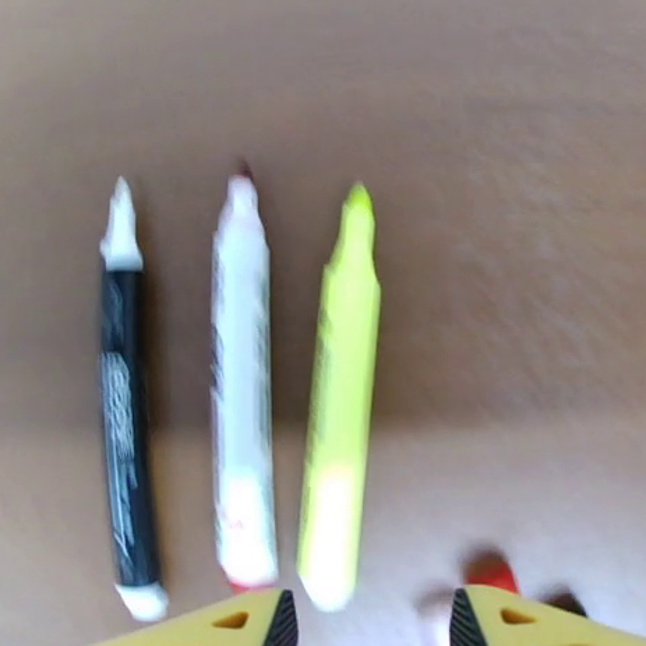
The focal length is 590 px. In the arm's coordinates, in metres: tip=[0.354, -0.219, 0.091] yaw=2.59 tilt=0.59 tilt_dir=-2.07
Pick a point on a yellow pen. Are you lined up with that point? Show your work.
Yellow pen: at (335, 431)
Where the gripper would land: (394, 504)
Offset right in the picture ≈ -0.018 m
Offset up in the picture ≈ 0.023 m
Picture right, in the arm's axes = (cos(yaw), sin(yaw)) = (cos(2.59), sin(2.59)) = (-0.852, 0.524)
Picture up, in the arm's axes = (-sin(yaw), cos(yaw)) = (-0.524, -0.852)
Move = offset right × picture right + offset up × picture up = -0.018 × (-0.852, 0.524) + 0.023 × (-0.524, -0.852) = (0.003, -0.029) m
Goal = tip + move = (0.354, -0.219) + (0.003, -0.029) = (0.357, -0.248) m
Distance to move = √(0.003² + (-0.029)²) = 0.029 m
Lined up (within 0.02 m)? 0.029 ≥ 0.02, so no
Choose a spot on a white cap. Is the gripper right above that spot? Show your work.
White cap: at (145, 602)
Where the gripper would land: (394, 504)
Offset right in the picture ≈ -0.079 m
Offset up in the picture ≈ -0.036 m
Picture right, in the arm's axes = (cos(yaw), sin(yaw)) = (cos(2.59), sin(2.59)) = (-0.852, 0.524)
Picture up, in the arm's axes = (-sin(yaw), cos(yaw)) = (-0.524, -0.852)
Move = offset right × picture right + offset up × picture up = -0.079 × (-0.852, 0.524) + (-0.036) × (-0.524, -0.852) = (0.086, -0.011) m
Goal = tip + move = (0.354, -0.219) + (0.086, -0.011) = (0.440, -0.230) m
Distance to move = √(0.086² + (-0.011)²) = 0.087 m
Lined up (within 0.02 m)? 0.087 ≥ 0.02, so no
